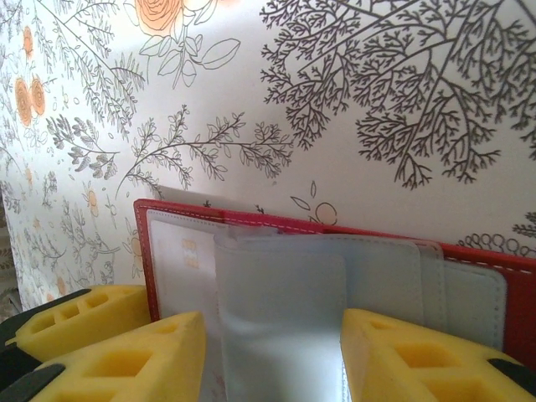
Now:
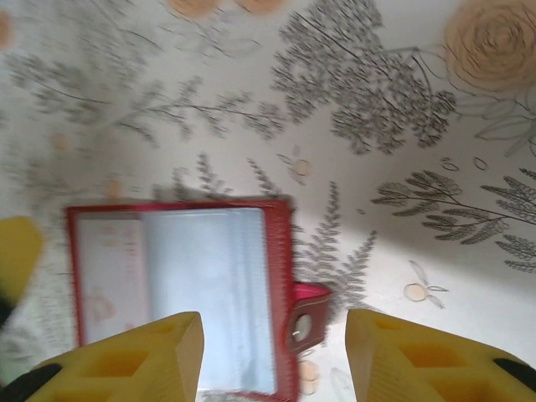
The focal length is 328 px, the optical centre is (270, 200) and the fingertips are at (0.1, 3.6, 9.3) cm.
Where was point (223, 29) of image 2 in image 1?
[198, 35]
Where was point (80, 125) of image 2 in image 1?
[103, 180]
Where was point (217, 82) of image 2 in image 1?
[204, 107]
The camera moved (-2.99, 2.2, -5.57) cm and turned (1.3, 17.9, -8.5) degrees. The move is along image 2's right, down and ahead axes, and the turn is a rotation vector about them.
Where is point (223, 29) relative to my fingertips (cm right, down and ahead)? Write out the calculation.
Same point in image 1: (198, 35)
Lens distortion: small
With the camera's turn undone = (198, 35) rotated by (-1.3, -17.9, 8.5) degrees = (110, 8)
Disparity in x = 110 - 223 = -113 px
Pixels from centre = 110 - 270 = -160 px
Depth = (focal length * move right - pixels from centre * move ahead) / disparity = (328 * (-2.99) - (-160) * (-5.57)) / (-113) = (-980.72 - 891.2) / (-113) = -1871.92 / (-113) = 16.6 cm
Right of the camera = (x - centre x) * depth / focal length = (223 - 270) * 16.6 / 328 = -2.4 cm
Down from the camera = (y - centre y) * depth / focal length = (29 - 200) * 16.6 / 328 = -8.7 cm
Offset = (right, down, depth) - fingertips = (-2.4, -8.7, 16.6) - (0.1, 3.6, 9.3) = (-2.5, -12.3, 7.3) cm
If I closed now, would that point be between the fingertips? no
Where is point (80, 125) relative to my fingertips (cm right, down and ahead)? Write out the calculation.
Same point in image 1: (103, 180)
Lens distortion: small
With the camera's turn undone = (103, 180) rotated by (-1.3, -17.9, 8.5) degrees = (-49, 144)
Disparity in x = -49 - 80 = -129 px
Pixels from centre = -49 - 270 = -319 px
Depth = (focal length * move right - pixels from centre * move ahead) / disparity = (328 * (-2.99) - (-319) * (-5.57)) / (-129) = (-980.72 - 1776.83) / (-129) = -2757.55 / (-129) = 21.4 cm
Right of the camera = (x - centre x) * depth / focal length = (80 - 270) * 21.4 / 328 = -12.4 cm
Down from the camera = (y - centre y) * depth / focal length = (125 - 200) * 21.4 / 328 = -4.9 cm
Offset = (right, down, depth) - fingertips = (-12.4, -4.9, 21.4) - (0.1, 3.6, 9.3) = (-12.5, -8.5, 12.1) cm
If I closed now, would that point be between the fingertips? no
